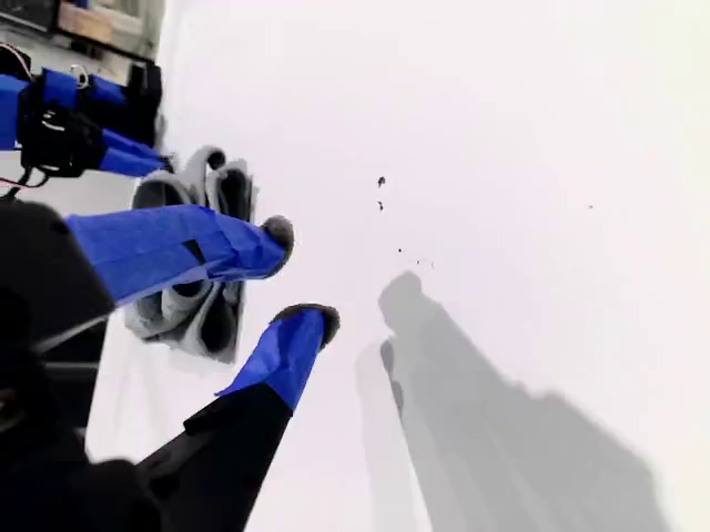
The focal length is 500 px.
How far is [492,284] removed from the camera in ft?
0.419

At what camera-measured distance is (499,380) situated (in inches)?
4.75

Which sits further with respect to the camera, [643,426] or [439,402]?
[439,402]

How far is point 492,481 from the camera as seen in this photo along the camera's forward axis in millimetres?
118

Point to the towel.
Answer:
(179, 316)

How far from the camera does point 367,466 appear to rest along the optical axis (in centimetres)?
15.8

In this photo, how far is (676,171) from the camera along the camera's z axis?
3.91 inches

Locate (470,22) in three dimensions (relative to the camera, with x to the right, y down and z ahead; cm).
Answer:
(3.4, -7.3, 15.2)

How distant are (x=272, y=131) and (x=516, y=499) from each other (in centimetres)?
20.6

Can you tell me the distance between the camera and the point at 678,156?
0.100 meters

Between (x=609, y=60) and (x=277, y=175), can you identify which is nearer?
(x=609, y=60)

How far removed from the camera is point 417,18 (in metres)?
0.173

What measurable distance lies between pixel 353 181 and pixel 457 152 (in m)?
0.052

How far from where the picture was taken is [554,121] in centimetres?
12.3

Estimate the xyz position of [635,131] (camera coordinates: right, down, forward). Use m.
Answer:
(0.059, -0.028, 0.107)

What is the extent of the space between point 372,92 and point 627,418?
5.47 inches

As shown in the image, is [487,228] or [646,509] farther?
[487,228]

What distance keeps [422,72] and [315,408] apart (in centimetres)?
12.4
